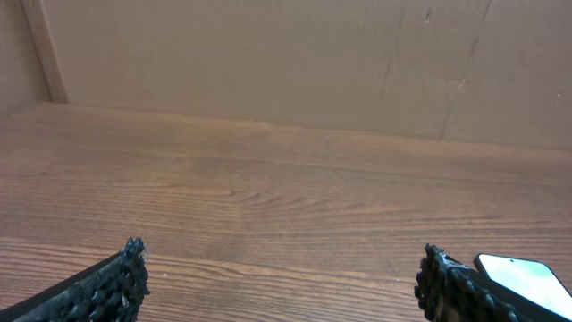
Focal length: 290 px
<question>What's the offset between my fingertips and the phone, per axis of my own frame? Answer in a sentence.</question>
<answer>In gripper coordinates, the offset from the fingertips to the phone is 25.0 cm right, 16.8 cm down and 14.8 cm forward.</answer>
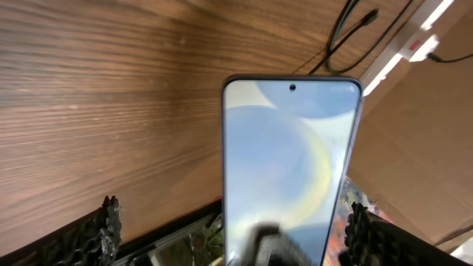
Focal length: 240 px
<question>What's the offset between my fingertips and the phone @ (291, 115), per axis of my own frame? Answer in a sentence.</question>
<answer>In gripper coordinates, the offset from the fingertips to the phone is 3.0 cm right, 2.4 cm up and 5.0 cm forward.</answer>
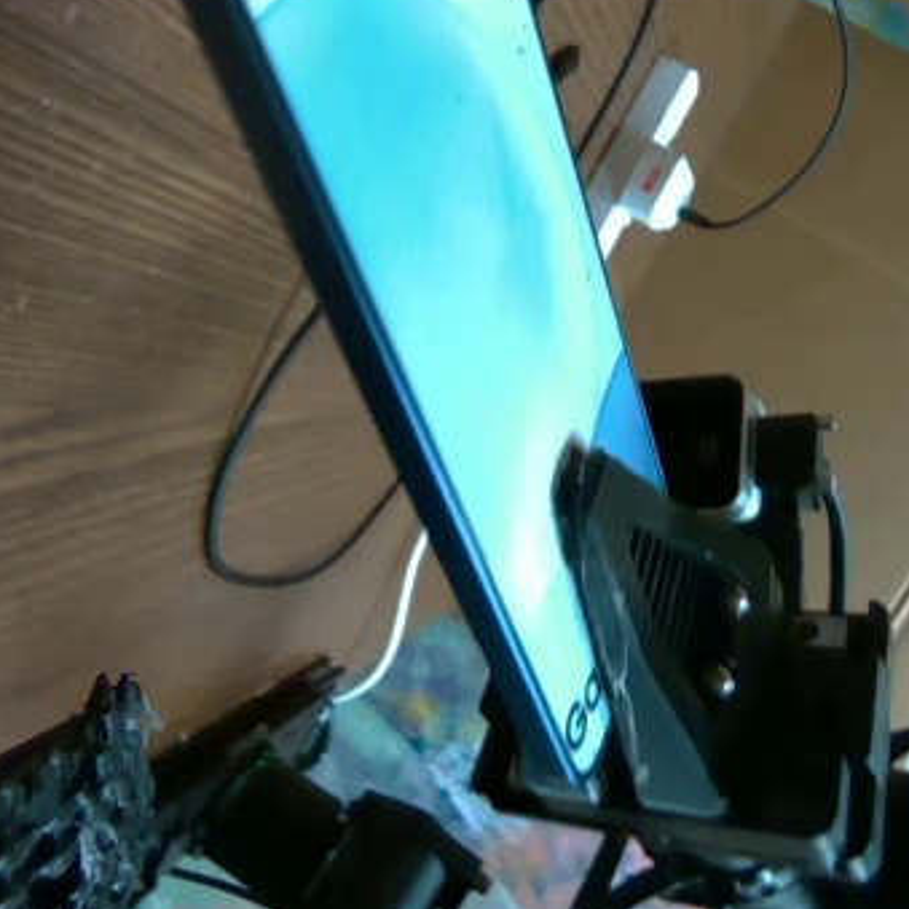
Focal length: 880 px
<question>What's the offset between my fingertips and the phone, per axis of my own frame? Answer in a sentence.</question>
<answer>In gripper coordinates, the offset from the fingertips to the phone is 2.5 cm left, 6.8 cm up and 5.2 cm forward.</answer>
